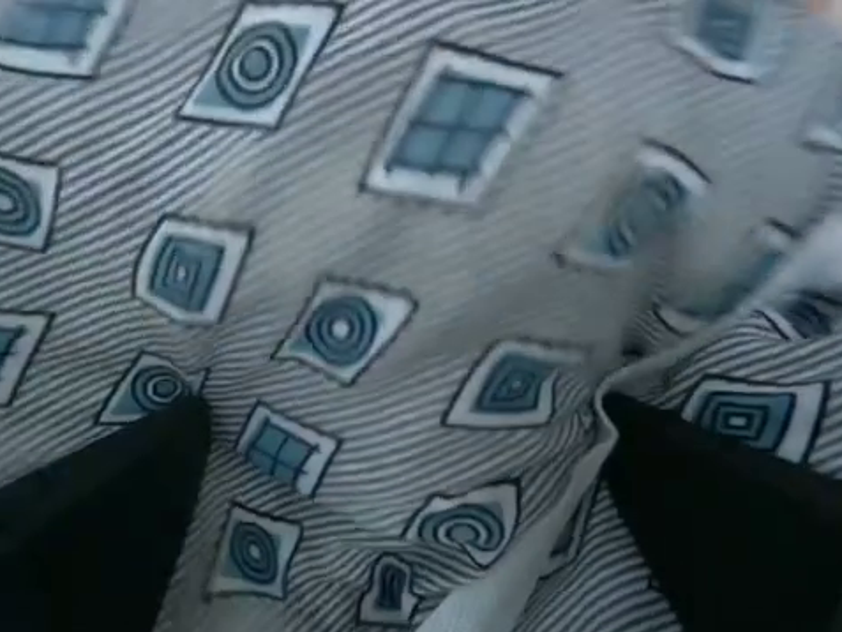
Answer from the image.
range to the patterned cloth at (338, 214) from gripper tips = 1.6 in
